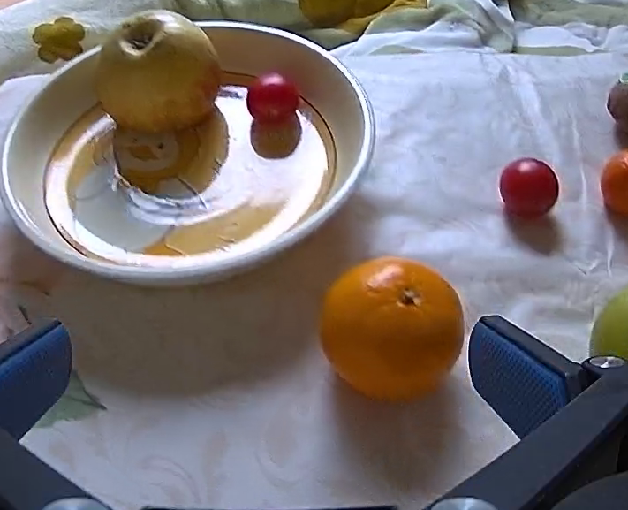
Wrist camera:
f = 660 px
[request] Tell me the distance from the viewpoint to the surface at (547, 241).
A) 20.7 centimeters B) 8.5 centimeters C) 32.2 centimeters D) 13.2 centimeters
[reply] C)
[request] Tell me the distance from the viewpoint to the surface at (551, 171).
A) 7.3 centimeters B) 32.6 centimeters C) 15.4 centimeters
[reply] B)
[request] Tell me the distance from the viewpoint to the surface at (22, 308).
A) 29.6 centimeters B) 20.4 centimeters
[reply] A)
